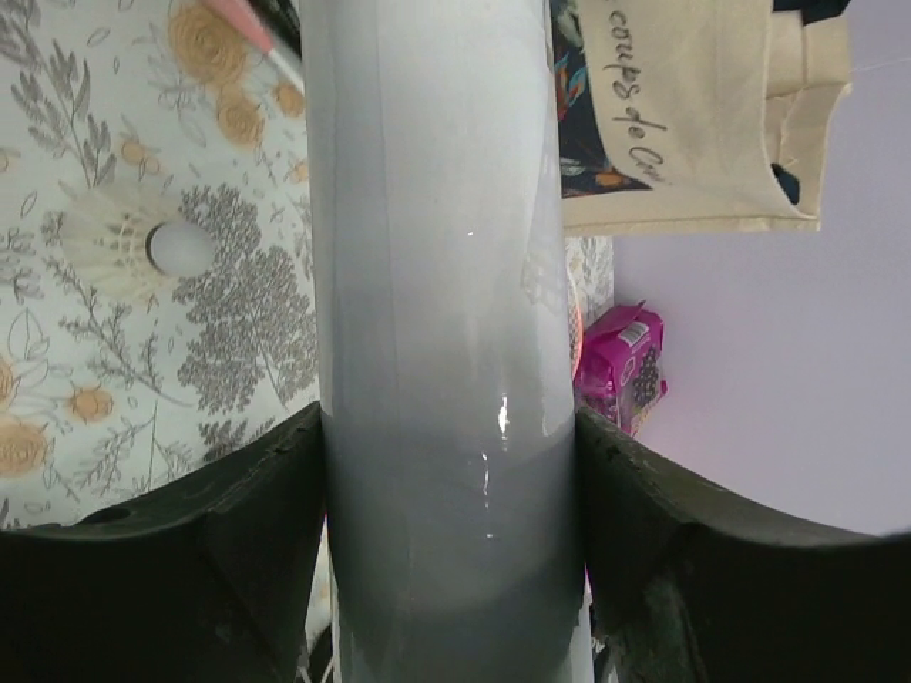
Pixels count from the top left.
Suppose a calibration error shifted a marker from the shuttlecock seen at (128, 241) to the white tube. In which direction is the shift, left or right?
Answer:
right
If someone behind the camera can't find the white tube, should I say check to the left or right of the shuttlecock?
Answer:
right
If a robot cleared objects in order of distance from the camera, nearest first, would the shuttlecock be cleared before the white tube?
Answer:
no
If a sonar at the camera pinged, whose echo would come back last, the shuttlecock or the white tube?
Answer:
the shuttlecock
